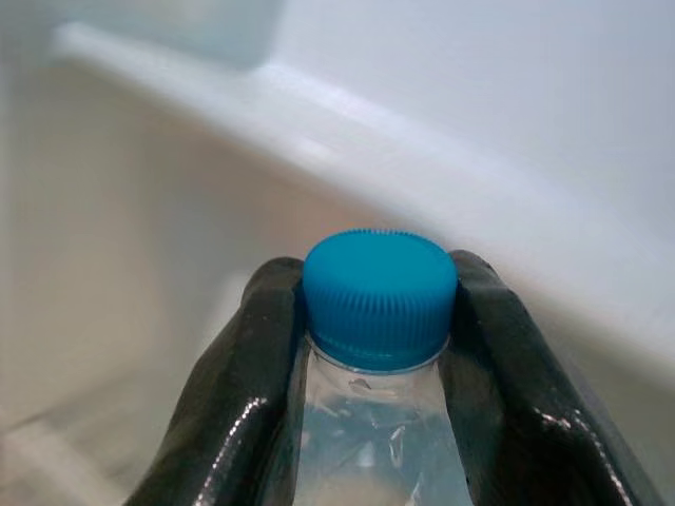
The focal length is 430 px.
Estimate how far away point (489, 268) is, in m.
0.086
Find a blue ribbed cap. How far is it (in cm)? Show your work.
Pixel: (381, 287)
Opposite edges: (306, 300), (452, 300)
Span in the image = 452 - 306 = 146 px
Physical span: about 2.6 cm
Depth = focal length * physical span / span in the image = 430 * 2.6 / 146 = 7.7 cm
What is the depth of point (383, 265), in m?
0.080
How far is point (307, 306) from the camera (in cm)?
7.8
